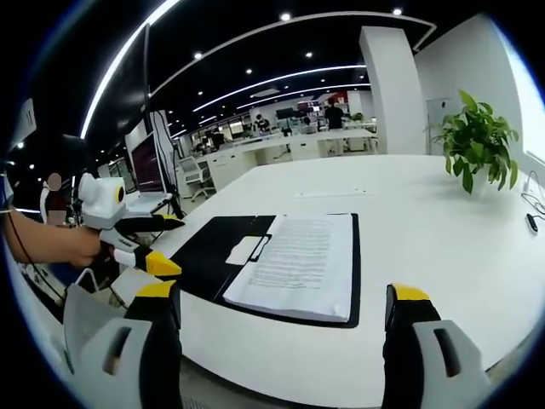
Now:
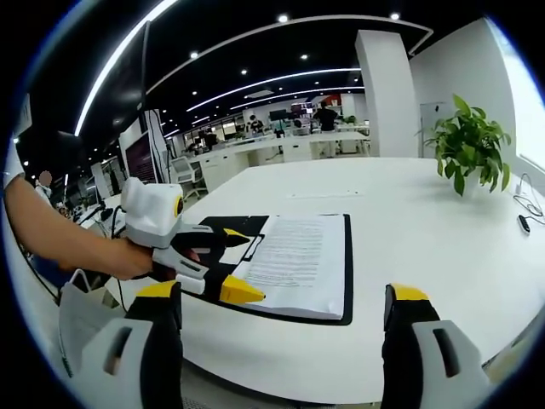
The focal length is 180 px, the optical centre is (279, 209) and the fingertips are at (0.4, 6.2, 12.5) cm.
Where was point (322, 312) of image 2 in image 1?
[328, 314]
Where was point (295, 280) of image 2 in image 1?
[301, 282]
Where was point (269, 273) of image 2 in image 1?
[275, 274]
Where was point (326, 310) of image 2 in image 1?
[332, 312]
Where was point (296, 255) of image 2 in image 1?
[303, 255]
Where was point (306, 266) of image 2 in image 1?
[313, 267]
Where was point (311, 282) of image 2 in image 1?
[317, 283]
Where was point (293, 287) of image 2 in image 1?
[299, 289]
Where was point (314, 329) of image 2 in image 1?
[319, 331]
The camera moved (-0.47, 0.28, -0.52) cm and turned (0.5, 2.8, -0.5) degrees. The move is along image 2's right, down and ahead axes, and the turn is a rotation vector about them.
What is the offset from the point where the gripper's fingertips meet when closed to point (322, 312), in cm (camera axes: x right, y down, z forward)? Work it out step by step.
In image 1: (328, 314)
Lens distortion: too large to triangulate
Estimated depth: about 22.1 cm
Right of the camera: about 6.1 cm
Down from the camera: about 14.7 cm
Offset = (right, down, depth) - fingertips = (6.1, 14.7, 22.1) - (0.4, 6.2, 12.5) = (5.7, 8.5, 9.6) cm
Between the fingers? no
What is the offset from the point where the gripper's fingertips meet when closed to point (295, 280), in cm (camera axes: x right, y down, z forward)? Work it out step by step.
In image 1: (301, 282)
Lens distortion: small
Corrected for the turn = (301, 282) rotated by (-0.5, -2.8, 0.5) degrees = (292, 284)
Parallax in y = 284 - 280 = 4 px, too small to triangulate
Estimated depth: about 28.9 cm
Right of the camera: about 2.7 cm
Down from the camera: about 12.2 cm
Offset = (right, down, depth) - fingertips = (2.7, 12.2, 28.9) - (0.4, 6.2, 12.5) = (2.3, 6.0, 16.4) cm
Between the fingers? no
